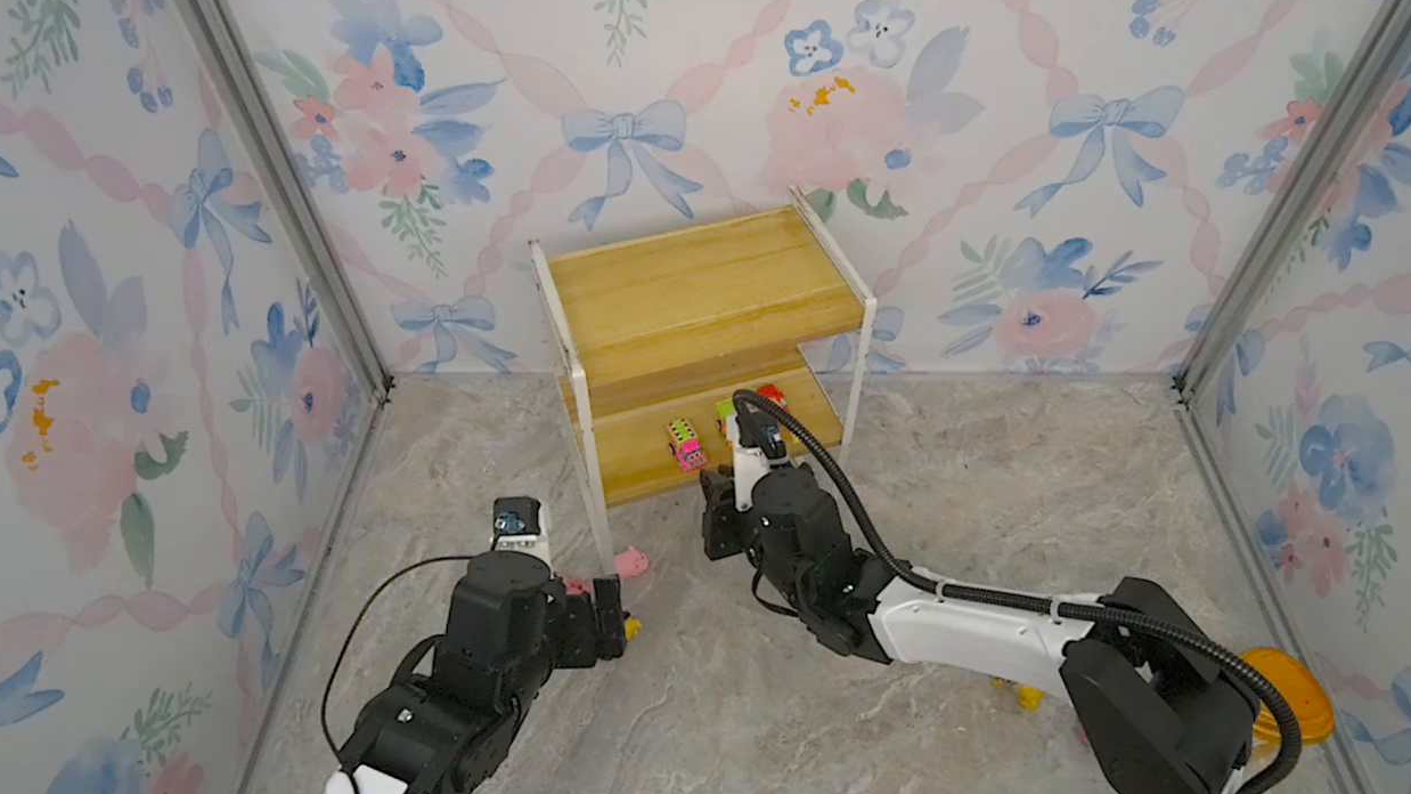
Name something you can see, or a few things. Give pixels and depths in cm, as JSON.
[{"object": "left thin black cable", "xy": [356, 791], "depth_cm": 49.7}]
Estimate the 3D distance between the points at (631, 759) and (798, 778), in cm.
17.4
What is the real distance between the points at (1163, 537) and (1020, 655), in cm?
61.2
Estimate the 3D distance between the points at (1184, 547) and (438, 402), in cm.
101.6
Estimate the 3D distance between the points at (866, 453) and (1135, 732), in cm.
68.4
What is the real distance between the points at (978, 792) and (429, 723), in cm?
58.1
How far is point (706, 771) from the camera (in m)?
0.88
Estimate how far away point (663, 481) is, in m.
0.91
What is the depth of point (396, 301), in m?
1.17
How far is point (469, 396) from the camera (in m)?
1.22
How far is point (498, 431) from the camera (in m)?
1.18
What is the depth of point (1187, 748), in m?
0.50
